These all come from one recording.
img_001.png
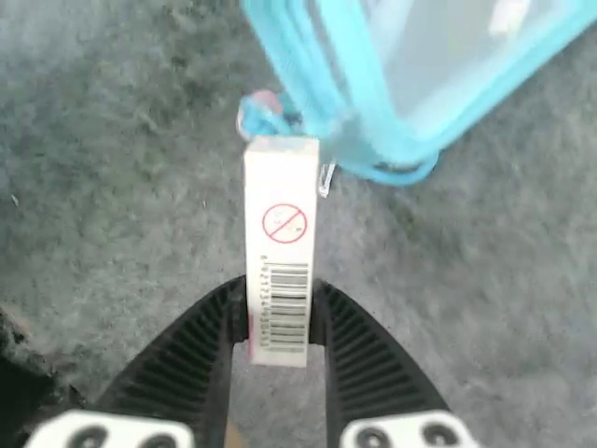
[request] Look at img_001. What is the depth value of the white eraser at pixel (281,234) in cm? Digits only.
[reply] 10.3
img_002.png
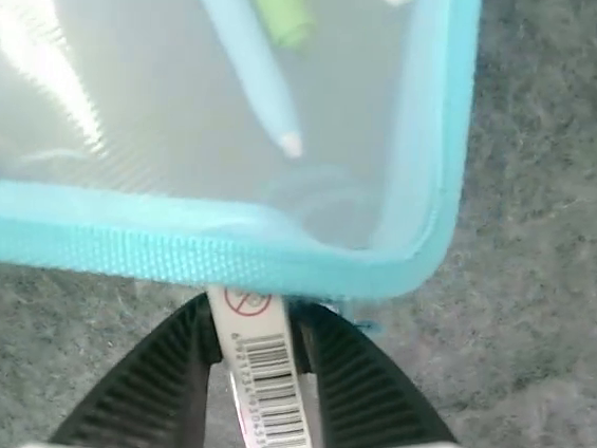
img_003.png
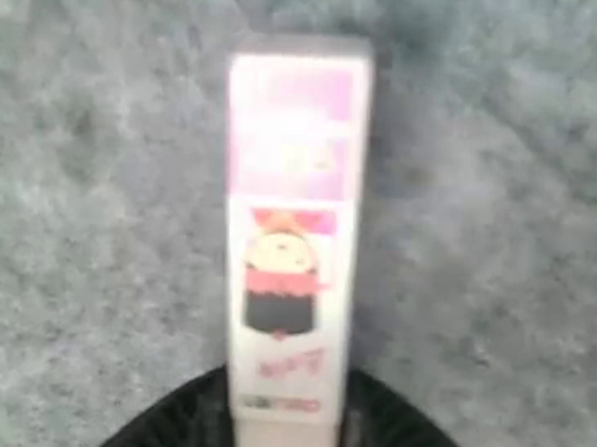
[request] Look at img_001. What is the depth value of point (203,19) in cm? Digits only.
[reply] 19.2
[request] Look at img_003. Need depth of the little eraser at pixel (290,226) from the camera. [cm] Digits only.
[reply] 9.4
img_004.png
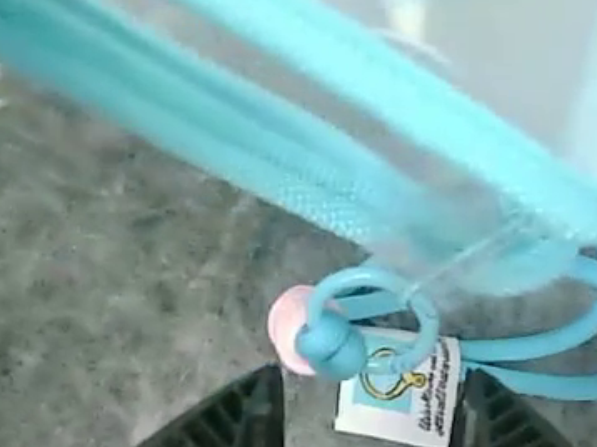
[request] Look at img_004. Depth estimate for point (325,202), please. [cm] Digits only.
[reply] 13.0
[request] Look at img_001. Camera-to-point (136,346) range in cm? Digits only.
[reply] 22.8
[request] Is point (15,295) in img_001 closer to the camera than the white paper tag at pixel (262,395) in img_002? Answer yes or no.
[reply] no
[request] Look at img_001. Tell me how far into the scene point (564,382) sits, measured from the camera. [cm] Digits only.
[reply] 24.8
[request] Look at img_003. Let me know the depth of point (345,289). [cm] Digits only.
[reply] 9.9
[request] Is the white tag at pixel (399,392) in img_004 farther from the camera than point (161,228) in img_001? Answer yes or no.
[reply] no
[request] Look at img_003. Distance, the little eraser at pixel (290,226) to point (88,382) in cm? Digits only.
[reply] 5.1
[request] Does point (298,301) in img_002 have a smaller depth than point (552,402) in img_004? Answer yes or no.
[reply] yes
